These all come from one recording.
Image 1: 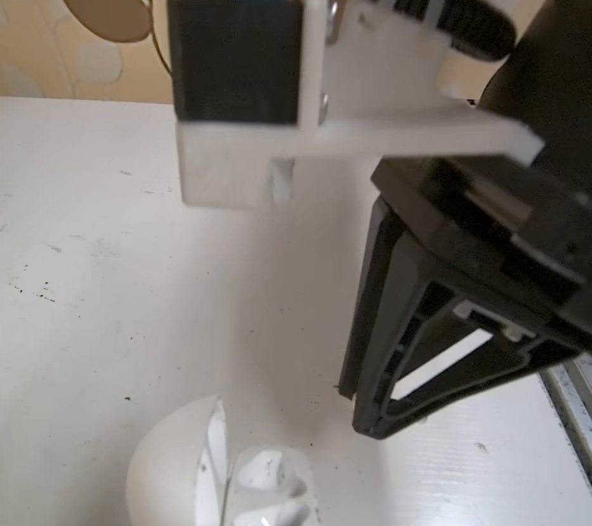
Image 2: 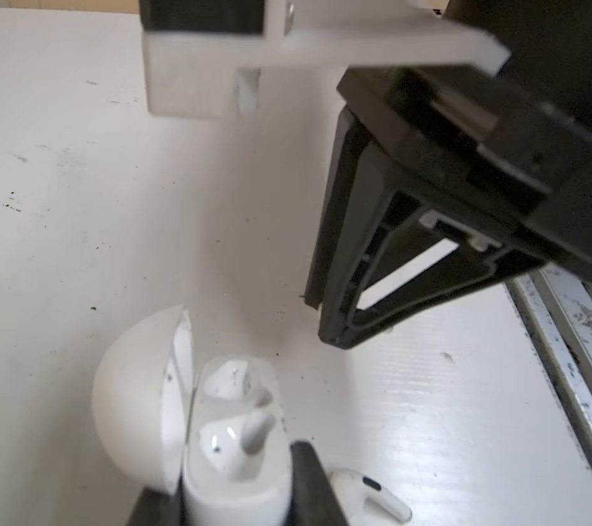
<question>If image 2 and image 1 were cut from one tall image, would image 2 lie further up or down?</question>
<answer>Down</answer>
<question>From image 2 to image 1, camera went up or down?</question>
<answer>Up</answer>
